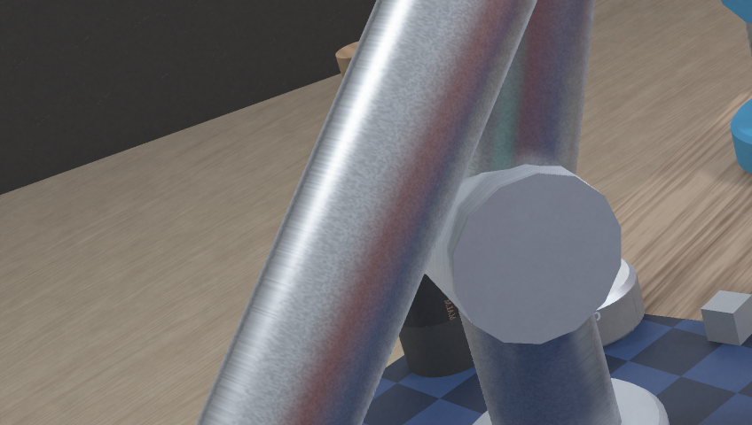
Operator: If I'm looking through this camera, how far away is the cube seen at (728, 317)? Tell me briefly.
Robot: Estimated at 107 centimetres.
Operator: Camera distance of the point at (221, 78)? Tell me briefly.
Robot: Maybe 472 centimetres.
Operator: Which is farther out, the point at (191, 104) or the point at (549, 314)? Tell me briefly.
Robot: The point at (191, 104), by depth.
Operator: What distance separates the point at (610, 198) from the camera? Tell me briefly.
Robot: Approximately 356 centimetres.
